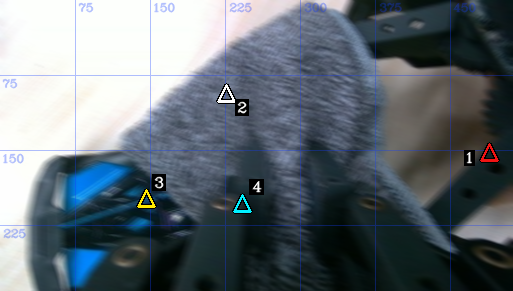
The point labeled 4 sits 6.6 centimeters from the camera.
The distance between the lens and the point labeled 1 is 7.8 centimeters.
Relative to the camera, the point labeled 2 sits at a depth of 9.3 centimeters.
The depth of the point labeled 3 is 11.8 centimeters.
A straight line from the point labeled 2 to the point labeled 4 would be 4.3 centimeters long.
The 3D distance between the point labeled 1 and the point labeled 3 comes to 12.8 centimeters.
